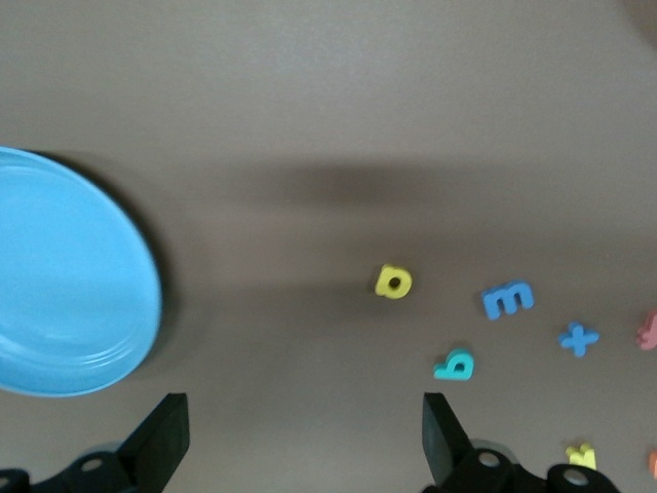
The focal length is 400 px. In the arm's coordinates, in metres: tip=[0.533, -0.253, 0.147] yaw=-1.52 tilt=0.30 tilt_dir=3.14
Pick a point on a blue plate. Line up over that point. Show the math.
Blue plate: at (80, 293)
Going straight down, the gripper lands at: (320, 258)
Error right in the picture ≈ -0.188 m
Error up in the picture ≈ -0.021 m
Picture right, in the arm's axes = (cos(yaw), sin(yaw)) = (cos(-1.52), sin(-1.52)) = (0.051, -0.999)
Picture up, in the arm's axes = (-sin(yaw), cos(yaw)) = (0.999, 0.051)
Move = error right · picture right + error up · picture up = -0.188 · (0.051, -0.999) + (-0.021) · (0.999, 0.051) = (-0.031, 0.187) m
Goal = tip + move = (0.533, -0.253) + (-0.031, 0.187) = (0.502, -0.066) m
Length of the move = √((-0.031)² + 0.187²) = 0.190 m
Lined up already (within 0.02 m)? 0.190 ≥ 0.02, so no
